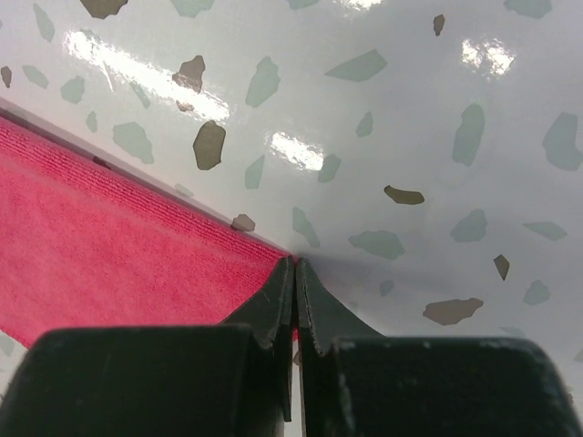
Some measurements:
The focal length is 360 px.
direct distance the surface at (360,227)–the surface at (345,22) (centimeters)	7.0
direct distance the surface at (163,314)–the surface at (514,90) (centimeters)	17.7
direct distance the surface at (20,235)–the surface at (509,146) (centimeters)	22.4
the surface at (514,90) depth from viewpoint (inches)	4.1
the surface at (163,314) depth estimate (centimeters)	18.3
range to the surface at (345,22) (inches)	4.3
